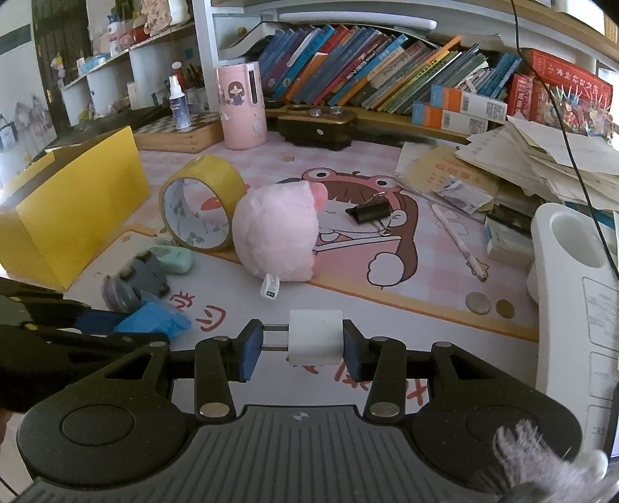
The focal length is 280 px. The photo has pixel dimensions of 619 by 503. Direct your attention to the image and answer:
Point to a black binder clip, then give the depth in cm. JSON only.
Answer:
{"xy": [370, 213], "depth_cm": 30.2}

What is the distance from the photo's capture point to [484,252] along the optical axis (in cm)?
25.4

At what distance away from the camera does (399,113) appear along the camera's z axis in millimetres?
508

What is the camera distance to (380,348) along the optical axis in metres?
0.095

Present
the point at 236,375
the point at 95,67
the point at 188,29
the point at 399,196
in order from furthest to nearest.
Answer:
the point at 95,67, the point at 188,29, the point at 399,196, the point at 236,375

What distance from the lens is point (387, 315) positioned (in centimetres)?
21.4

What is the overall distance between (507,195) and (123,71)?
147.4cm

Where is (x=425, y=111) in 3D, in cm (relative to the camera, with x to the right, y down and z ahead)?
(22.8, -26.3, 43.7)

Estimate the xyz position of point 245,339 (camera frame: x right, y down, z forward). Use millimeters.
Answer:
(-19, 30, 102)

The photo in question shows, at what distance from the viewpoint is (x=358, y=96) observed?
539 millimetres

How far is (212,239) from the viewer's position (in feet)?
0.966

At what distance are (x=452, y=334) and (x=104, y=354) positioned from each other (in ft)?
0.747

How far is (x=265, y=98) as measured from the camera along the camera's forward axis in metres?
0.614

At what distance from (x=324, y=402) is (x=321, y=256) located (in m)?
0.139

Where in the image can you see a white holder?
(573, 279)

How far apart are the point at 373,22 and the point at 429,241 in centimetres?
44.5

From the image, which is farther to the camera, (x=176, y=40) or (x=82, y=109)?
(x=82, y=109)

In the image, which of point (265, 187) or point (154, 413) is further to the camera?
point (265, 187)

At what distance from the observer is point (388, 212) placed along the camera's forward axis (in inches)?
12.05

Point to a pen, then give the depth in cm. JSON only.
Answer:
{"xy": [459, 242], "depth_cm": 26.8}

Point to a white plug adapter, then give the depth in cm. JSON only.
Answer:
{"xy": [315, 343], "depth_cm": 12.7}

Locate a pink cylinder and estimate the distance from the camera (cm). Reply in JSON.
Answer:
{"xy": [240, 112], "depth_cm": 45.6}
